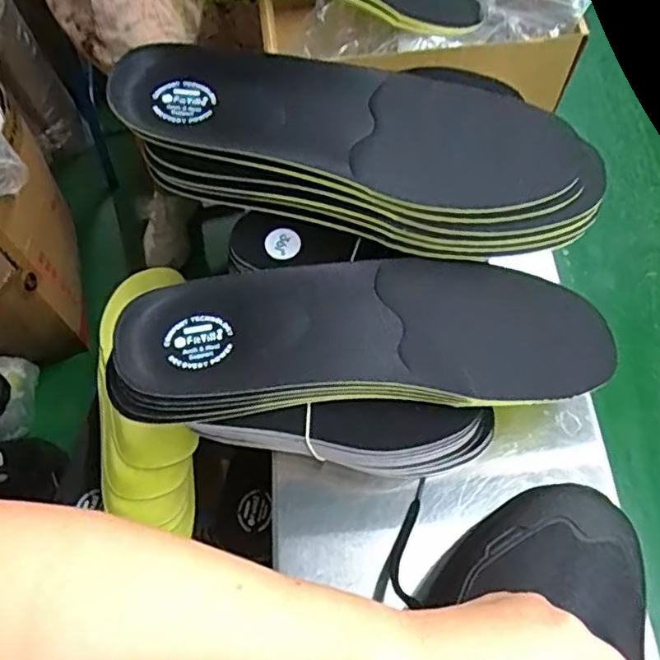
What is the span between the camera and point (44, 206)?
113.0cm

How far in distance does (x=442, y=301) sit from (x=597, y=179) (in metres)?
0.140

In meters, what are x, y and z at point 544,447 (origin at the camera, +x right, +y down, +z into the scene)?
(0.155, 0.085, 0.442)

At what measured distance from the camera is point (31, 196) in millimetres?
1078

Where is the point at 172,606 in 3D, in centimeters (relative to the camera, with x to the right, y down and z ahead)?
(-5.7, 9.9, 22.0)

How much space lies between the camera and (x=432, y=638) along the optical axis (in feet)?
0.770

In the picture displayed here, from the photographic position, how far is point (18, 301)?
110.4 centimetres

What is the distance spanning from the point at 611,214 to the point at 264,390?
385 millimetres

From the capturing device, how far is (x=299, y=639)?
22.4cm

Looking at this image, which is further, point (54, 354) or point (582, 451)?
point (54, 354)

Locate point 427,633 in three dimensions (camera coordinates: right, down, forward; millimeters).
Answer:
(38, 117, 236)

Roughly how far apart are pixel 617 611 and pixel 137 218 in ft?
4.251

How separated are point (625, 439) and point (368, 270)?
0.244 meters

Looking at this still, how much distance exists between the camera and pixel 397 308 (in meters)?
0.393

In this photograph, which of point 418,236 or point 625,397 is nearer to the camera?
point 418,236

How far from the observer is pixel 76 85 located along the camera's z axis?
136.8 centimetres

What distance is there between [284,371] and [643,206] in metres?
0.403

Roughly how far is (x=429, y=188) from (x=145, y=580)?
0.943 ft

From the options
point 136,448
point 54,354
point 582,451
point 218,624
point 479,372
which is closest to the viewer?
point 218,624

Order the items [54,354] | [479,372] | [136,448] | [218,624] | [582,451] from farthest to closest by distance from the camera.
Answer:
[54,354], [136,448], [582,451], [479,372], [218,624]

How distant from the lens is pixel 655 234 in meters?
0.556

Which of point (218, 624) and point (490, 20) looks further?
point (490, 20)

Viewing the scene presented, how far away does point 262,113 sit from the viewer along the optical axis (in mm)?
410
